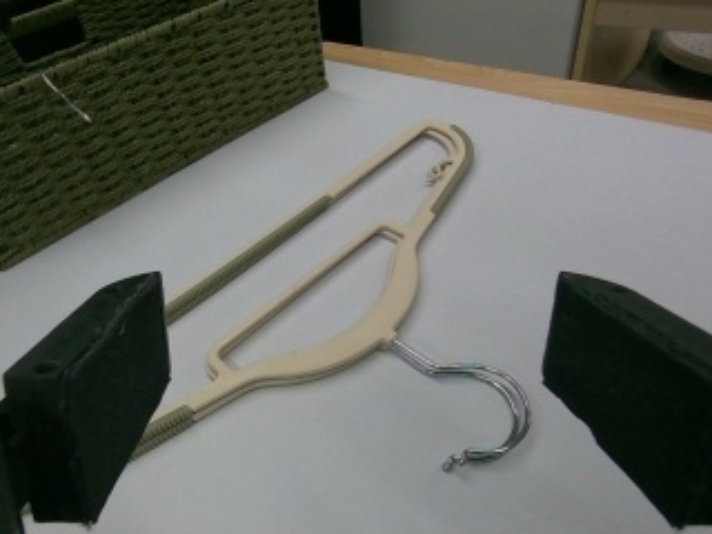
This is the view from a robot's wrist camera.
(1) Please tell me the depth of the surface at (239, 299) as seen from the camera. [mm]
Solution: The surface at (239, 299) sits about 306 mm away.
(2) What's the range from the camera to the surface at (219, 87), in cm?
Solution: Depth: 43.4 cm.
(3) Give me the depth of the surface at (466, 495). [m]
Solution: Close to 0.206 m.
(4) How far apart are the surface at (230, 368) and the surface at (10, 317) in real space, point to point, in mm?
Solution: My estimate is 185 mm.
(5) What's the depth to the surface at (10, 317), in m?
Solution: Depth: 0.315 m.
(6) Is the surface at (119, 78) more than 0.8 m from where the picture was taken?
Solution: No
